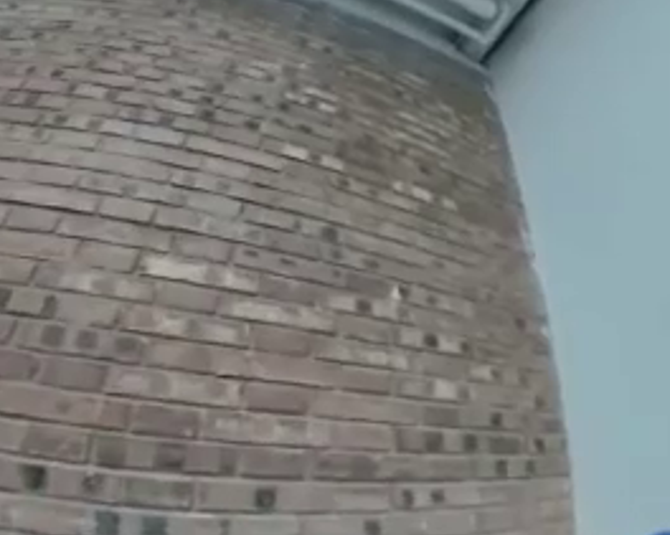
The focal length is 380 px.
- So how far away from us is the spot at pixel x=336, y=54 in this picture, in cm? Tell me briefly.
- Measured from the camera, the spot at pixel x=336, y=54 is 130.9 cm away.
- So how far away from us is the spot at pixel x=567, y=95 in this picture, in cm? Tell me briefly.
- Measured from the camera, the spot at pixel x=567, y=95 is 118.1 cm away.
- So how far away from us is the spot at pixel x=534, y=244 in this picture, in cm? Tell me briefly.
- Measured from the camera, the spot at pixel x=534, y=244 is 115.4 cm away.
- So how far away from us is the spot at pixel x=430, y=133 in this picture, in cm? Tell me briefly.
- Measured from the camera, the spot at pixel x=430, y=133 is 125.0 cm away.
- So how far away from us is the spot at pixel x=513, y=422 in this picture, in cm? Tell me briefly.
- Measured from the camera, the spot at pixel x=513, y=422 is 78.0 cm away.
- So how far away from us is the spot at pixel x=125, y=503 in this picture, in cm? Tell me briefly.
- Measured from the camera, the spot at pixel x=125, y=503 is 48.6 cm away.
